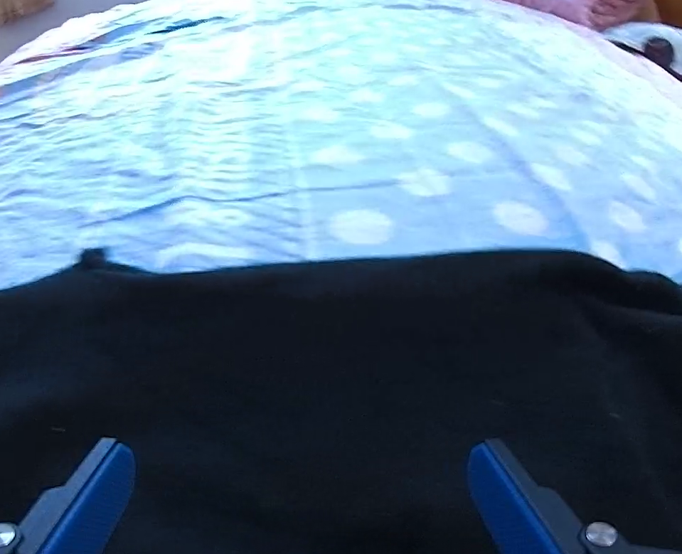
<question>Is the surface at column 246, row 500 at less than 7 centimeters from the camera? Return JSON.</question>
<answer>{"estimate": false}</answer>
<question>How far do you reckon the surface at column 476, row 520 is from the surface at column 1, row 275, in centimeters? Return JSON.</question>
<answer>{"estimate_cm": 25}</answer>
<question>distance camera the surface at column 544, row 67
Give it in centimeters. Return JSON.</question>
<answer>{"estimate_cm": 48}</answer>
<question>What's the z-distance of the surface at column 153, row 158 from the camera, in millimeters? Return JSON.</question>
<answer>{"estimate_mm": 270}</answer>
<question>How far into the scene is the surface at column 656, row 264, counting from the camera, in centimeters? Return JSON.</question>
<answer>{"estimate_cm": 21}</answer>
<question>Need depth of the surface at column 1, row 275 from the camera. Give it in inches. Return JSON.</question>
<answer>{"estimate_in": 7}</answer>
